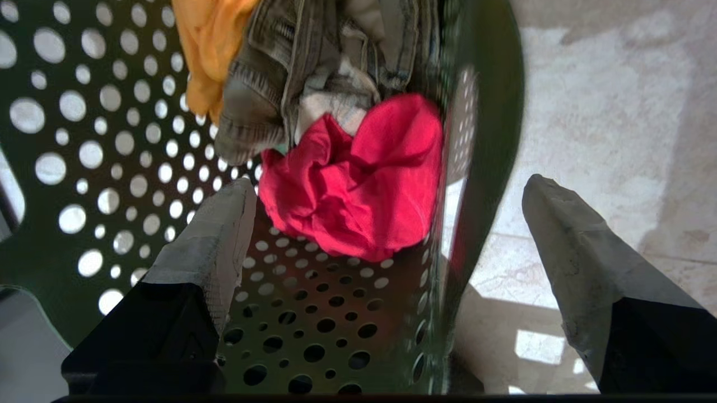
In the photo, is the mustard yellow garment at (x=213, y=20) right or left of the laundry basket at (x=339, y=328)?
Left

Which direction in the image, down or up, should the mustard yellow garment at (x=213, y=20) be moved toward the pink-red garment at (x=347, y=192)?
Down

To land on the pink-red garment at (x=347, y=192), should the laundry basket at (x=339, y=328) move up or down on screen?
Up

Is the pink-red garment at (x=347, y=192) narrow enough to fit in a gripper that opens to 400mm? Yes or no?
Yes

